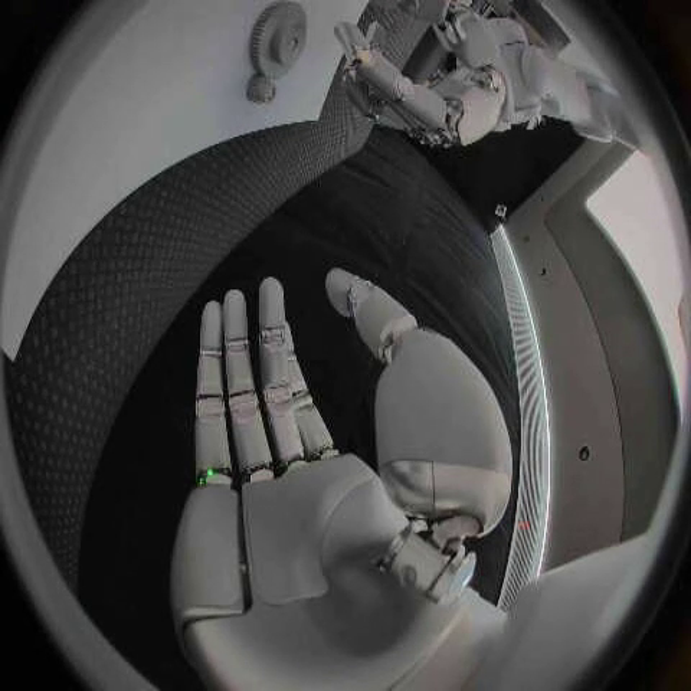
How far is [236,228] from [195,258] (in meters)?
0.07

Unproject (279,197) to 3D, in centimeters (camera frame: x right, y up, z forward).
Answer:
(-10.4, 20.3, 28.8)

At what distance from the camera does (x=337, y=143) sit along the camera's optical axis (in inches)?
13.77

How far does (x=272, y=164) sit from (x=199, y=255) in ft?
0.45

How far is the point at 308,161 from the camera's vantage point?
29.7cm

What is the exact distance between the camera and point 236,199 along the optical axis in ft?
0.61

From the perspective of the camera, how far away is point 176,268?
149mm

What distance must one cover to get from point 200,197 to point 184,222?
0.077 ft

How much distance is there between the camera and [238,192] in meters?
0.18

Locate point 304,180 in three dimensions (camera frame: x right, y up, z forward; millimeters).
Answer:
(-72, 265, 334)

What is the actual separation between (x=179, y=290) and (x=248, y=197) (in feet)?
0.41

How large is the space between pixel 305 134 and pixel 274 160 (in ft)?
0.24

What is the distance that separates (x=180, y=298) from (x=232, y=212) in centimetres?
10.3

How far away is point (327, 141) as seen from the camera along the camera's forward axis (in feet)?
1.00

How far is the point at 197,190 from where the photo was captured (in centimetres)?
12.4

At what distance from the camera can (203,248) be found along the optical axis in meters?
0.18

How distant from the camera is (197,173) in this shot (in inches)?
4.40

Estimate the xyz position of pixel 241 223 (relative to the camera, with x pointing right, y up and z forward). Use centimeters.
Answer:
(-13.6, 13.2, 22.4)
